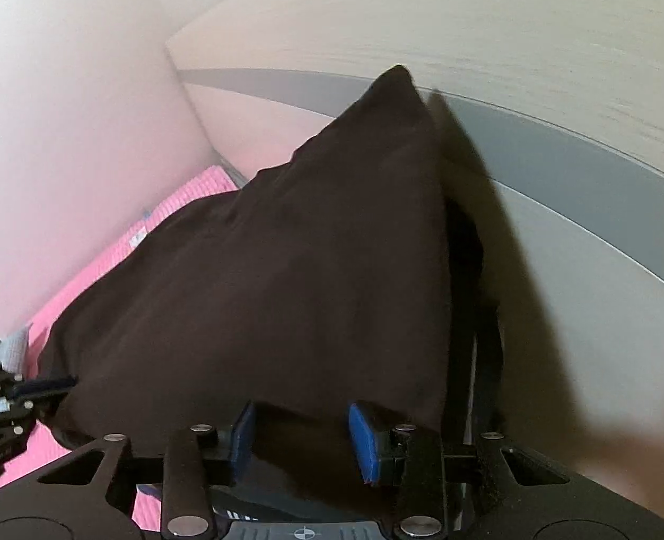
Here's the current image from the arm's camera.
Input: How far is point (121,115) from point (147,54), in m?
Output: ~0.235 metres
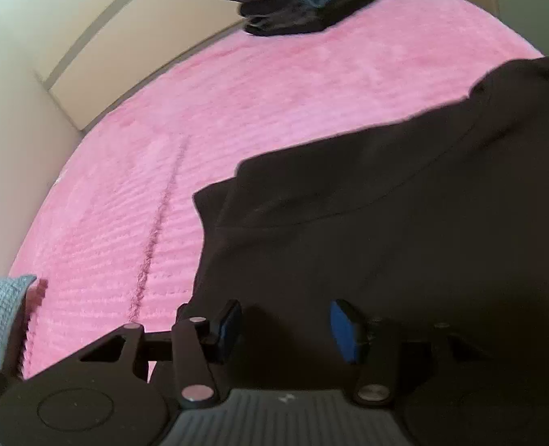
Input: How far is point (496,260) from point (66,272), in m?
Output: ~0.534 metres
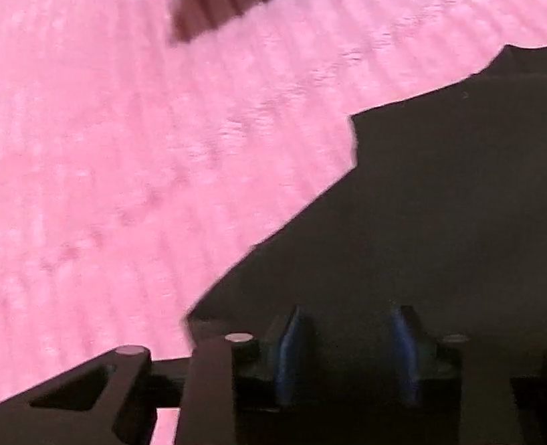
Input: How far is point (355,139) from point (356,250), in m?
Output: ~0.053 metres
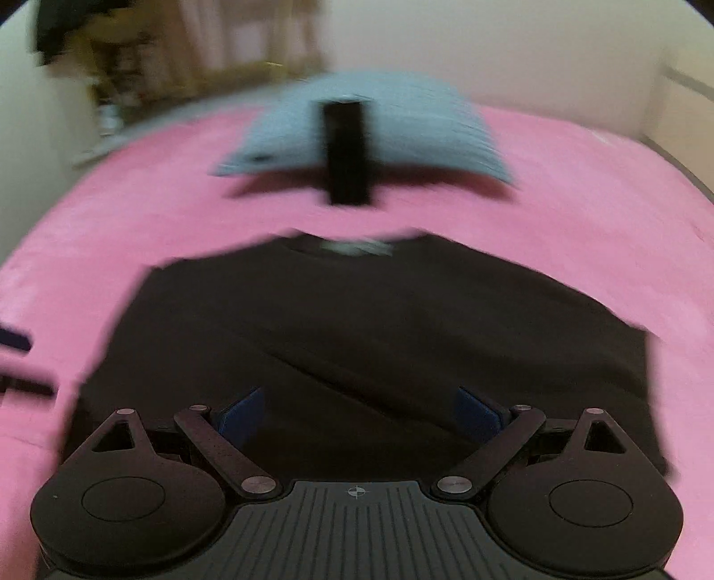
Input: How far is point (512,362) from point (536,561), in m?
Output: ~0.210 metres
